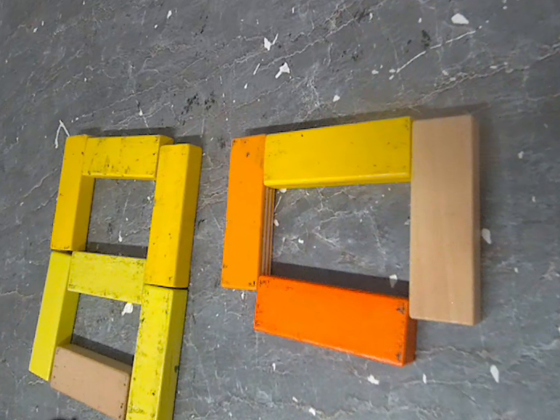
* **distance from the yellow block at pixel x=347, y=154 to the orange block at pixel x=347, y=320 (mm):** 80
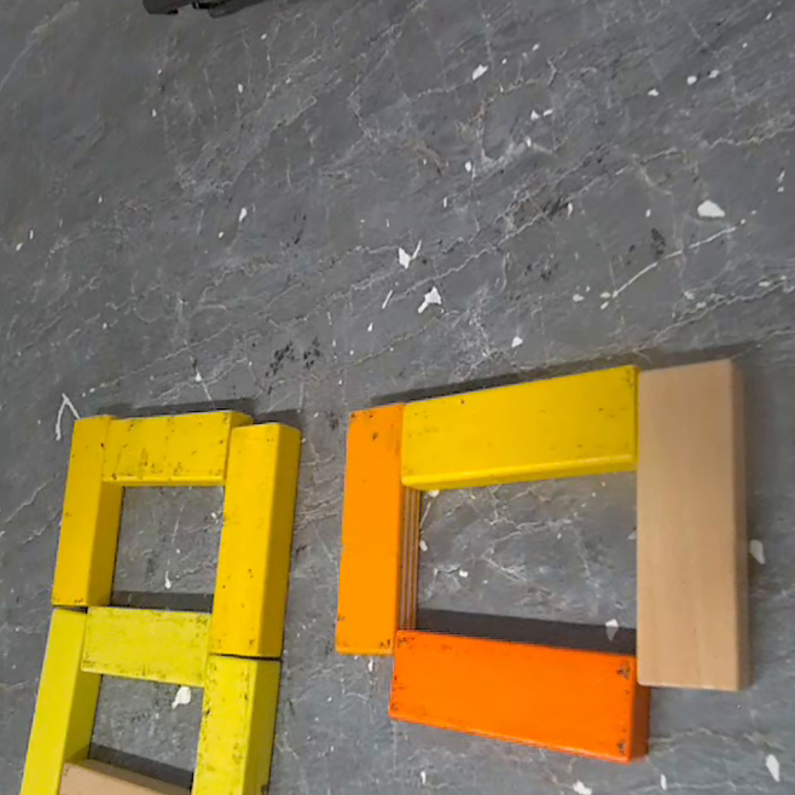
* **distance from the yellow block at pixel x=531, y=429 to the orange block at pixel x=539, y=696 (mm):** 82
